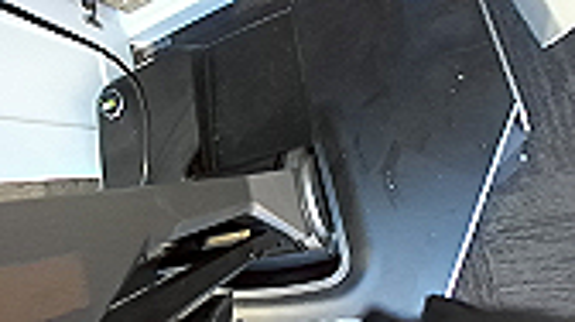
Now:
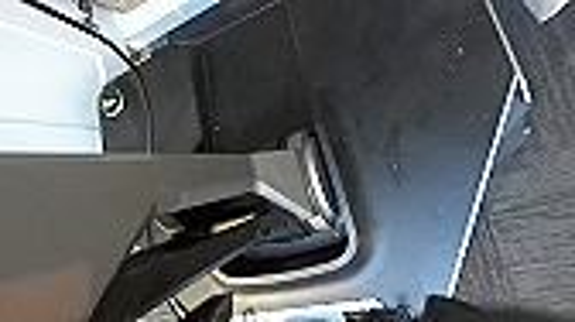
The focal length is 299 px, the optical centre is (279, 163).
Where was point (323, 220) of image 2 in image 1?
[316, 240]
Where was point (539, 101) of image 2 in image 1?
[538, 125]
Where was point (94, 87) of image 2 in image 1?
[94, 87]
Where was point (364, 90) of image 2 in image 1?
[364, 109]
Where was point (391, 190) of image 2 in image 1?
[387, 211]
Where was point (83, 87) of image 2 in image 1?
[84, 86]
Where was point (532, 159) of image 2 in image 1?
[528, 181]
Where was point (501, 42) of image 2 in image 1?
[503, 71]
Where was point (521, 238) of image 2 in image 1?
[513, 259]
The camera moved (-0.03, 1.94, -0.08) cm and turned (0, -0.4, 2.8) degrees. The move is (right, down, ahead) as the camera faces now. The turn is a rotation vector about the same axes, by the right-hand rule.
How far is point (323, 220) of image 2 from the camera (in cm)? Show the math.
Same point in image 1: (316, 240)
Lens distortion: small
Corrected for the turn = (316, 240) rotated by (0, 0.4, -2.8) degrees = (322, 238)
Shift in y = 238 − 220 = 18 px
Pixels from centre = 238 − 163 = 75 px
Depth = (focal length × move down − pixels from centre × move ahead) ÷ shift = (299 × 1.94 − 75 × (-0.08)) ÷ 18 = (580.06 − (-6)) ÷ 18 = 586.06 ÷ 18 = 32.6 cm
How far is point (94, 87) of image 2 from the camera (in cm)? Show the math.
Same point in image 1: (94, 87)
Lens distortion: small
Corrected for the turn = (94, 87) rotated by (0, 0.4, -2.8) degrees = (93, 96)
Shift in y = 96 − 87 = 9 px, too small to triangulate
Estimated depth ≈ 66.8 cm
